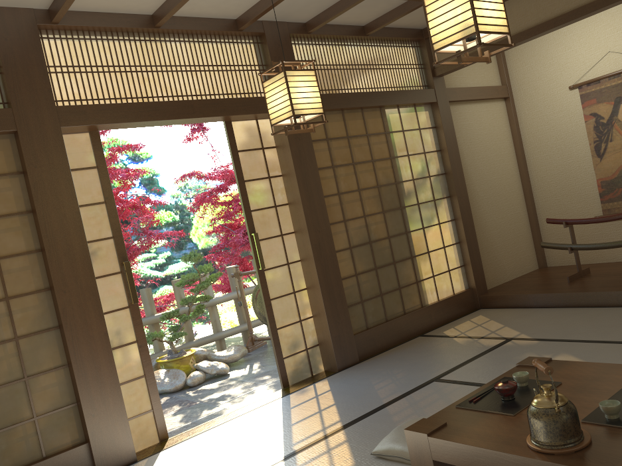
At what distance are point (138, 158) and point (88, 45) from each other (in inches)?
270

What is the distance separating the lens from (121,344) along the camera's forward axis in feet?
13.4

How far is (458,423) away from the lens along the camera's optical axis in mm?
2464

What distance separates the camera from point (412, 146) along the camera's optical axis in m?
5.98

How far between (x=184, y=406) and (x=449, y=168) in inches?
140

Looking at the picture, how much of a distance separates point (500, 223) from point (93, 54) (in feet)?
15.3

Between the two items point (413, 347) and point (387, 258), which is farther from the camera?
point (387, 258)

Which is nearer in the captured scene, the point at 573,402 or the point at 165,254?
the point at 573,402

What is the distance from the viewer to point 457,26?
2.26m

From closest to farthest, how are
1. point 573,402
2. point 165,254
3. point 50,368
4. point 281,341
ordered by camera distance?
point 573,402, point 50,368, point 281,341, point 165,254

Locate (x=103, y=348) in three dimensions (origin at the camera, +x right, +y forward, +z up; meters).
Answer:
(-1.34, 3.79, -0.75)

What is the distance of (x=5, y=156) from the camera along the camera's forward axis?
3.65 metres

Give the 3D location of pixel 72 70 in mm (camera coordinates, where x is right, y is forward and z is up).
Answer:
(-1599, 3967, 1091)

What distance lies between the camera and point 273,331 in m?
4.83

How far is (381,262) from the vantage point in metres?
5.53

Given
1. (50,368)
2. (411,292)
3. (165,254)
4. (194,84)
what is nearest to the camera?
(50,368)

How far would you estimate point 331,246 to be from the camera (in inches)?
199

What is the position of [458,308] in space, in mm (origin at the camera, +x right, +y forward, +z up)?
(1521, 6064, -781)

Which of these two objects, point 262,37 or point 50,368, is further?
point 262,37

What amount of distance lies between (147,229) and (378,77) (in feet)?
11.2

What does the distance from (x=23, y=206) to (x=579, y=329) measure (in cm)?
415

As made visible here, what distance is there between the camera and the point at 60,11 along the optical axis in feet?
12.1

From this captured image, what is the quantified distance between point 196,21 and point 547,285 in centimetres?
420
